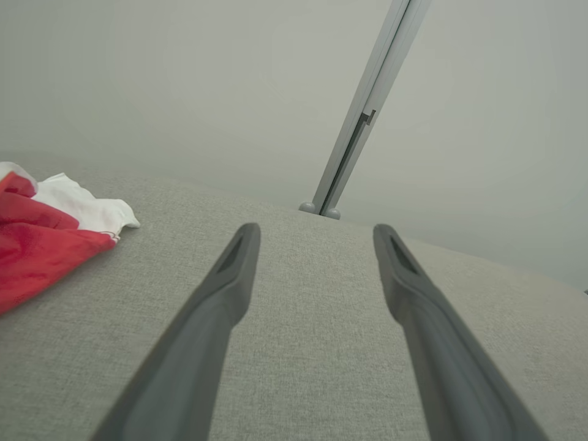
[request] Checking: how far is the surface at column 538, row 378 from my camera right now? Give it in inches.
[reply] 11.4in
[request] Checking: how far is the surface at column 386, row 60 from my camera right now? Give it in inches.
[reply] 22.7in
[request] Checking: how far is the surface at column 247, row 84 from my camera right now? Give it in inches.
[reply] 23.5in
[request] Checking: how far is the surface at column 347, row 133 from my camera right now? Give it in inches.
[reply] 25.8in
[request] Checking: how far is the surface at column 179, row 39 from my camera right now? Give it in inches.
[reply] 21.8in
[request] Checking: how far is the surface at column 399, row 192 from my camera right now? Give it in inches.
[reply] 28.9in
